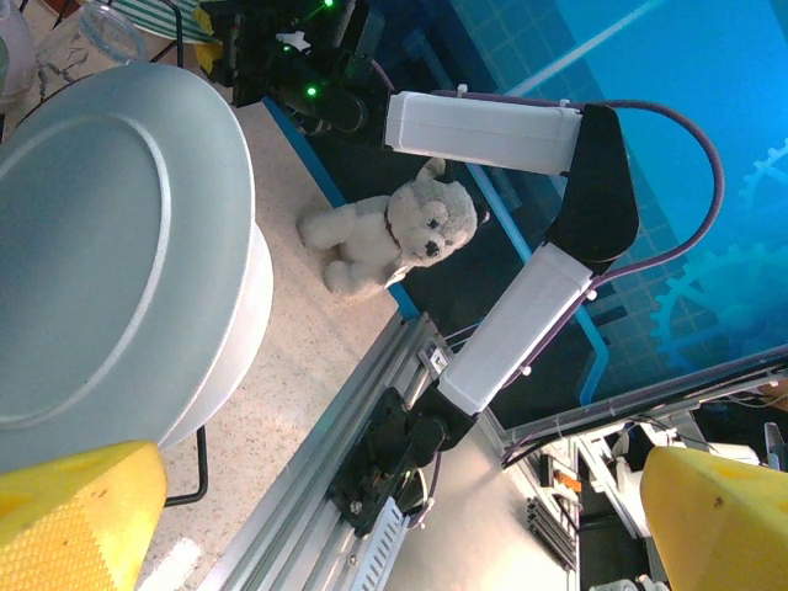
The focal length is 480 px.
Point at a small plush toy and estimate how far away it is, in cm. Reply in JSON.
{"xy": [384, 234], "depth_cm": 61.9}
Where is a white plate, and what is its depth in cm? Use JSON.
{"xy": [127, 187], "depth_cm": 23.6}
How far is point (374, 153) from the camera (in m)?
0.77
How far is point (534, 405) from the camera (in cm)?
87.0
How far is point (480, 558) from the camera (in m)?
0.68
